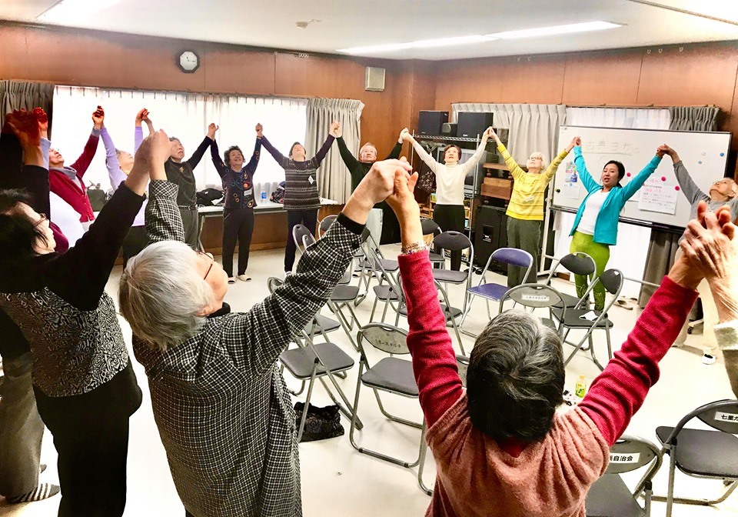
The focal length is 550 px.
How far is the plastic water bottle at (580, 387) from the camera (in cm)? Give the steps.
Opposite edges: (583, 375), (579, 400)
Actual size: about 14.7 cm
Apparent size = sqrt((583 - 579)^2 + (400 - 375)^2) = 25 px
Distance = focal length * actual size / apparent size = 550 * 14.7 / 25 = 323.4 cm
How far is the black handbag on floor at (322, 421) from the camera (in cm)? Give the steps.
Opposite edges: (296, 428), (344, 428)
Actual size: about 28.7 cm
Apparent size = 344 - 296 = 48 px
Distance = focal length * actual size / apparent size = 550 * 28.7 / 48 = 328.9 cm
